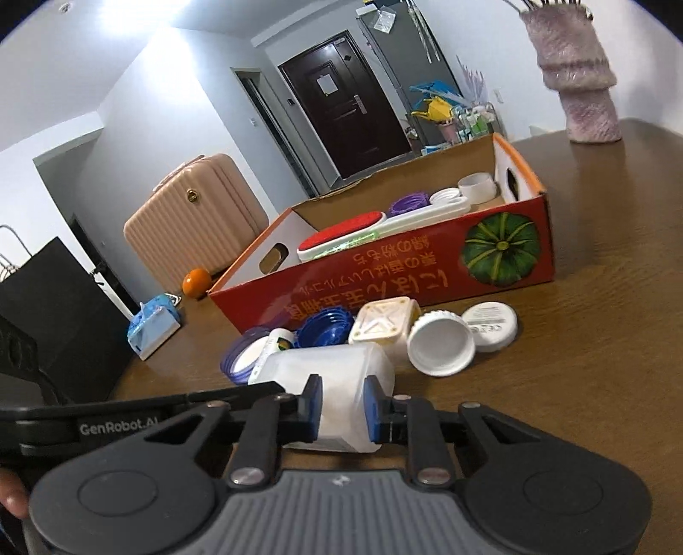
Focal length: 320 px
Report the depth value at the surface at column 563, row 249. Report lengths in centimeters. 21.6 centimetres
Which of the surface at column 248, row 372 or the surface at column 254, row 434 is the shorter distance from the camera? the surface at column 254, row 434
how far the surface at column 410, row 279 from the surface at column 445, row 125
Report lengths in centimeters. 257.0 centimetres
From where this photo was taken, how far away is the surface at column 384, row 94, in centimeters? 371.1 centimetres
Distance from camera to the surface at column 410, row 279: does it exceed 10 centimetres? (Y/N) Y
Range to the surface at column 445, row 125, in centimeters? 218.9 centimetres
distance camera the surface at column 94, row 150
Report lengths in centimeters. 250.2 centimetres
